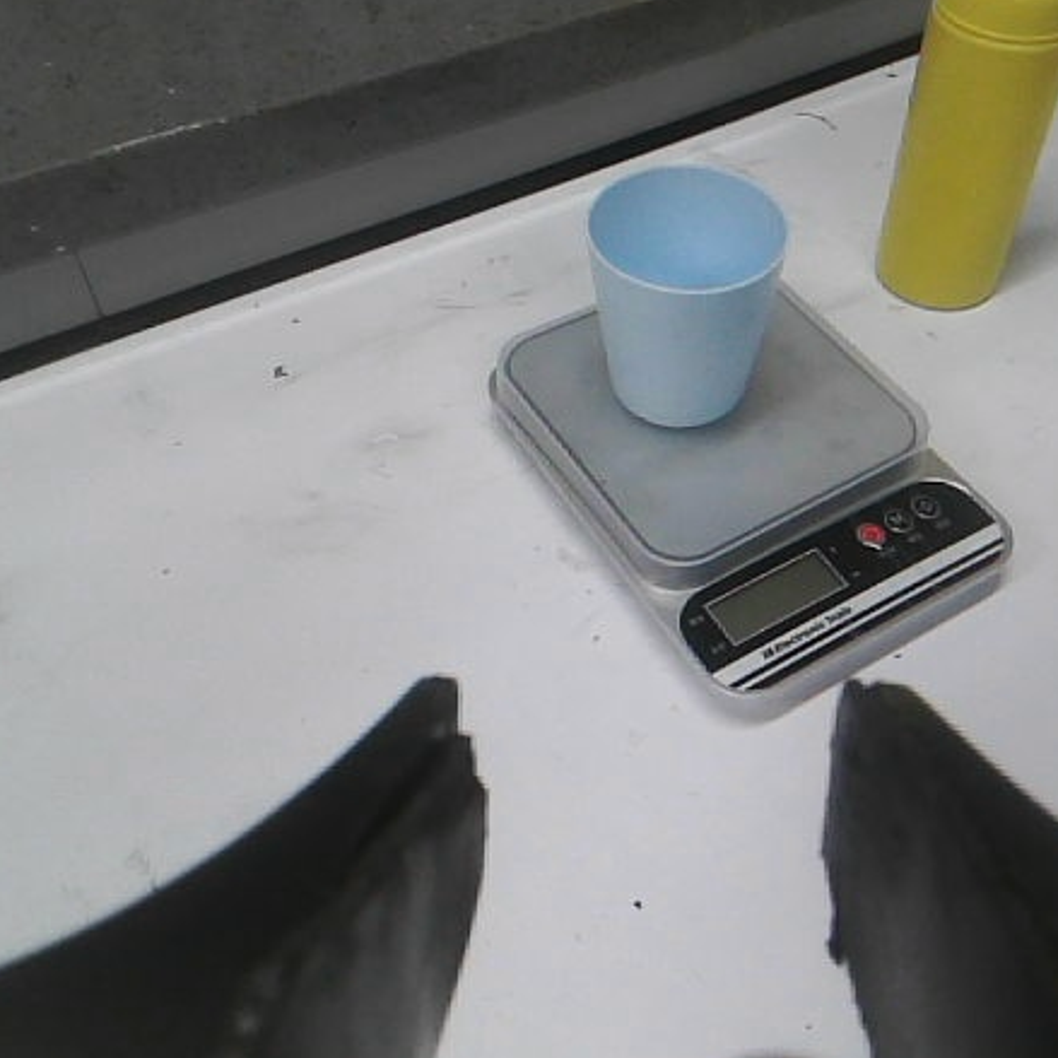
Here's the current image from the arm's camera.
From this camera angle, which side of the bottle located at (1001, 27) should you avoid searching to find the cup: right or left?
right
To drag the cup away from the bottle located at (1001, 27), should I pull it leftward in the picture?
yes
